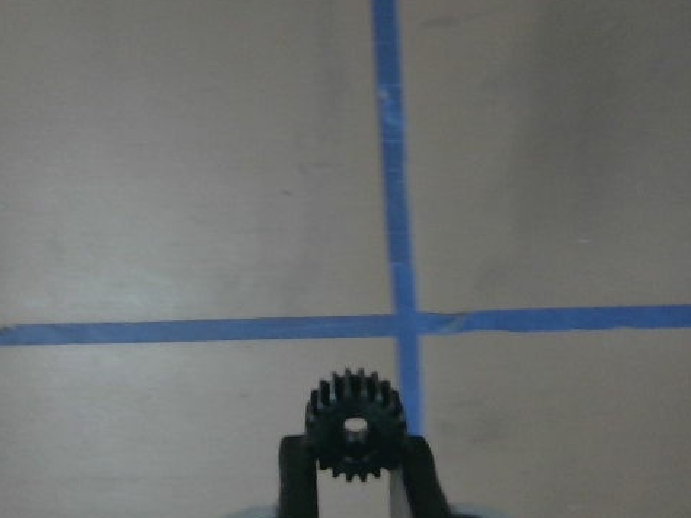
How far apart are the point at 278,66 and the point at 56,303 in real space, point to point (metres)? The distance separating the point at 278,66 and the point at 56,303 is roughly 0.134 m.
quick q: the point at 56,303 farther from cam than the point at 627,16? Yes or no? Yes.
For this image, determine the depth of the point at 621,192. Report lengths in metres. The depth at the point at 621,192 is 0.249 m.
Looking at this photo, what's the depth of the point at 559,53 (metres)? Looking through the camera, the point at 559,53 is about 0.237 m away.
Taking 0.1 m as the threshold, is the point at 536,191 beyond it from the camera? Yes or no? Yes.
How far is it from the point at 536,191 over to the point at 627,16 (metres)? Taking depth into account, the point at 536,191 and the point at 627,16 are 0.066 m apart.
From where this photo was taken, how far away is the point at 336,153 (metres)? The distance from the camera to the point at 336,153 comes out to 0.250 m.
